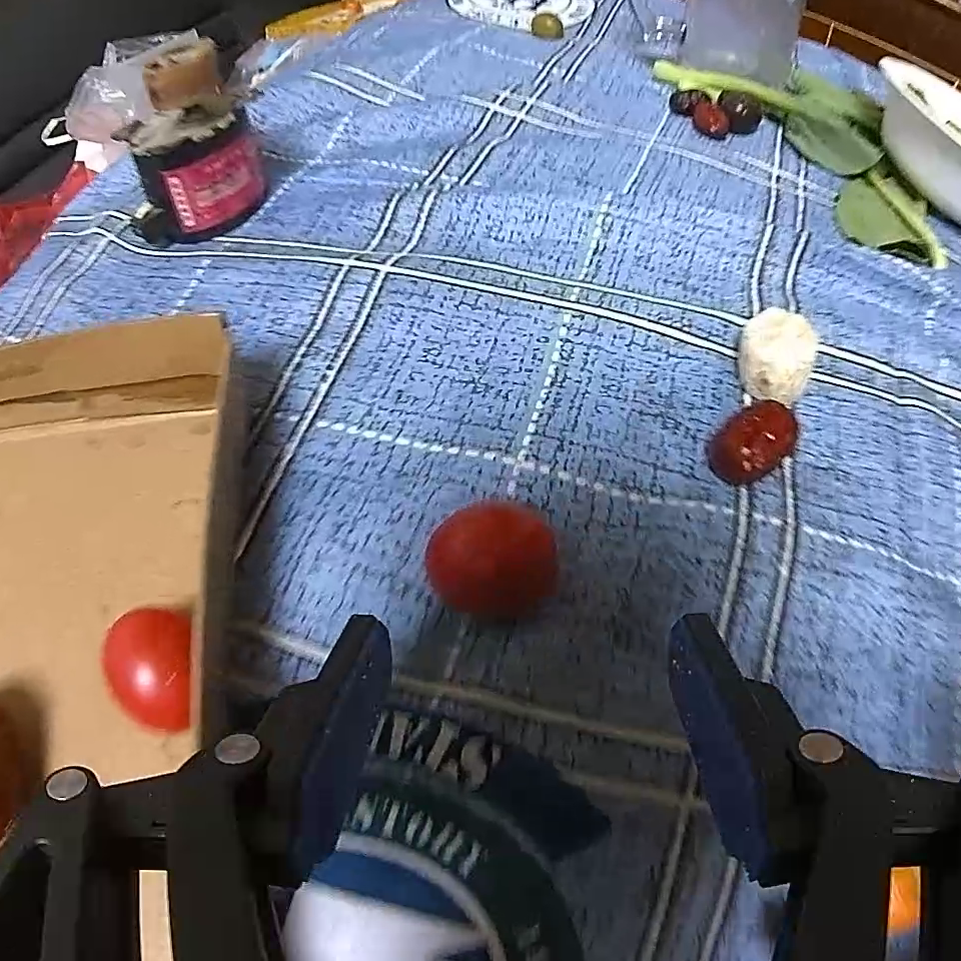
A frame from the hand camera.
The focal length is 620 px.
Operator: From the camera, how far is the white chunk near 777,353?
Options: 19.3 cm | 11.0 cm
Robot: 19.3 cm
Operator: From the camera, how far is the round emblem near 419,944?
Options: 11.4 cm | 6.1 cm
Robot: 11.4 cm
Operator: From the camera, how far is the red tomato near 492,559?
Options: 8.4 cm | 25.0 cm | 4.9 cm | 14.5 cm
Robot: 14.5 cm
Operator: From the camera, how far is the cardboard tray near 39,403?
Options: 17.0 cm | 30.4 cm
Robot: 17.0 cm
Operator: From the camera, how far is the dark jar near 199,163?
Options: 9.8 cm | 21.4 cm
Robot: 21.4 cm
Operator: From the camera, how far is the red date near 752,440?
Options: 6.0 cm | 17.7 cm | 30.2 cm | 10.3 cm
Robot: 17.7 cm
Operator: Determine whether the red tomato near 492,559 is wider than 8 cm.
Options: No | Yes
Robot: No
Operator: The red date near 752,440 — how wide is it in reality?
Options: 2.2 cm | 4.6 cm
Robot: 2.2 cm
